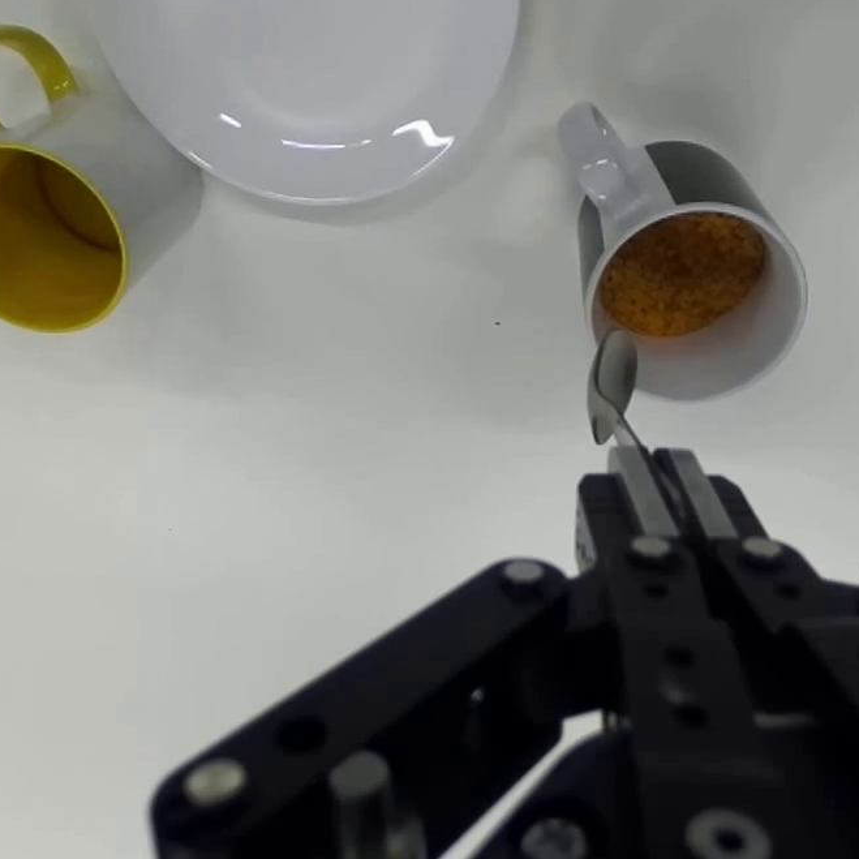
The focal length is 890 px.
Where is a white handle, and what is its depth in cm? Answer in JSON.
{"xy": [615, 174], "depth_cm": 35.3}
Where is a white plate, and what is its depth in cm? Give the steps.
Location: (309, 46)
Edges: (112, 67), (505, 67)
Size in pixels = 505 − 112 = 393 px
Real size ≈ 17.8 cm
Depth = focal length × real size ÷ size in pixels = 890 × 17.8 ÷ 393 = 40.3 cm
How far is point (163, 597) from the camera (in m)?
0.596
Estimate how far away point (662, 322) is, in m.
0.424
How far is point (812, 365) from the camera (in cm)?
48.2
